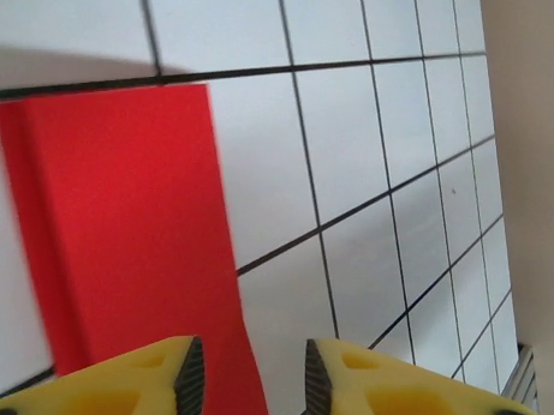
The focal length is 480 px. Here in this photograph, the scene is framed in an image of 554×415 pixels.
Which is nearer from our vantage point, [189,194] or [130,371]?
[130,371]

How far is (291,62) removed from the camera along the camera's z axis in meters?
0.280

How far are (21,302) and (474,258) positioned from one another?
471 millimetres

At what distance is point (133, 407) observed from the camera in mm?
68

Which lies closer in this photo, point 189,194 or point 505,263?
point 189,194

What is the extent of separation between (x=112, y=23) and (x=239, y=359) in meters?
0.162

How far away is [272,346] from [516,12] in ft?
1.809

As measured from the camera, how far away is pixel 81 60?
0.178 m

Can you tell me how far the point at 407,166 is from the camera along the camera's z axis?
1.318ft

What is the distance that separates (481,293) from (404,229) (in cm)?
20.4

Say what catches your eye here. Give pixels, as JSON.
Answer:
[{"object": "paper", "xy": [124, 221]}]

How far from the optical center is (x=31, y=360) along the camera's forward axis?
0.164 m

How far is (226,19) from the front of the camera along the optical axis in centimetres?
23.8

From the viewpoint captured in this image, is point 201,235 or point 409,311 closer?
point 201,235

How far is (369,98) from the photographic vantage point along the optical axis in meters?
0.352

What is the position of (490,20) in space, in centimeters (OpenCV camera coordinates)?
(27.4, -24.0, 61.3)

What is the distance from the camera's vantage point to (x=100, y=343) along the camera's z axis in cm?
16.9

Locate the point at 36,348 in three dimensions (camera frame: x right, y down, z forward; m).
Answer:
(-0.085, 0.050, 0.165)
